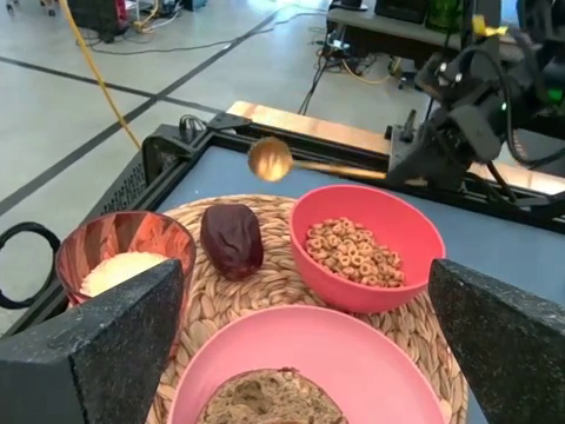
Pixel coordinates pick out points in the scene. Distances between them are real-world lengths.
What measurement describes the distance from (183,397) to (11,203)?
5.896 feet

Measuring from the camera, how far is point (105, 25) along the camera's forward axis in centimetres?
338.8

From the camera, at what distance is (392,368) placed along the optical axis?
0.314 metres

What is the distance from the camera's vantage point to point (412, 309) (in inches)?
15.44

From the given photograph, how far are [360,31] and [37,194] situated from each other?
160.1cm

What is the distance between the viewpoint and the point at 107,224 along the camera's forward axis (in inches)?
11.02

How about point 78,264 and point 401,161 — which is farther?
point 401,161

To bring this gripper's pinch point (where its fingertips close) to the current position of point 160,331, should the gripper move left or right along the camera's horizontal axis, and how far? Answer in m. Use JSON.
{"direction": "left", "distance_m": 0.037}

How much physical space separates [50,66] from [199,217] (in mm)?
3060

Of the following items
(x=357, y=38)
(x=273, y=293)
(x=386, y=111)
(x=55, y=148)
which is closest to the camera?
(x=273, y=293)

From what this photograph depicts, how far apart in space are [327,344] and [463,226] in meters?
0.307

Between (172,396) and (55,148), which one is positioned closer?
(172,396)

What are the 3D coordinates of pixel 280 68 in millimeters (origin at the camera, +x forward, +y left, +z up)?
(3336, 18, 1250)

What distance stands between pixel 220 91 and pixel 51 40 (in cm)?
164.3

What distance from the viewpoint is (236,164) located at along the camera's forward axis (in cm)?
57.4

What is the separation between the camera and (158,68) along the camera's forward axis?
302.0 centimetres

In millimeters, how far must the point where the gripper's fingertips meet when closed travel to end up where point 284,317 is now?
239

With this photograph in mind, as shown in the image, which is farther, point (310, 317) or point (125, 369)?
point (310, 317)

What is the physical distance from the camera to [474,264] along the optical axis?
0.478 meters

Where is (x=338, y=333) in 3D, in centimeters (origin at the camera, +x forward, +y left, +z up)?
(33.4, -4.9, -10.7)

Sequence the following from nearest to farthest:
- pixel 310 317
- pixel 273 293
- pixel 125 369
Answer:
pixel 125 369 → pixel 310 317 → pixel 273 293

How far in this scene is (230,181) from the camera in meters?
0.538

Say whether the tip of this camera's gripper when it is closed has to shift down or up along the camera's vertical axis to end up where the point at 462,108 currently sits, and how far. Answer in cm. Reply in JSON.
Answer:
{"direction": "up", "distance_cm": 11.7}

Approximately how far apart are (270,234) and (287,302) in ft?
0.314

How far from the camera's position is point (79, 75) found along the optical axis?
2.740 metres

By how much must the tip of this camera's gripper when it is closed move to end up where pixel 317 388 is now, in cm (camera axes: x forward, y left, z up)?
(17.8, -1.8, -11.4)

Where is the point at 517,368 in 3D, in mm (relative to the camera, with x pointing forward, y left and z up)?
(75, -46, -31)
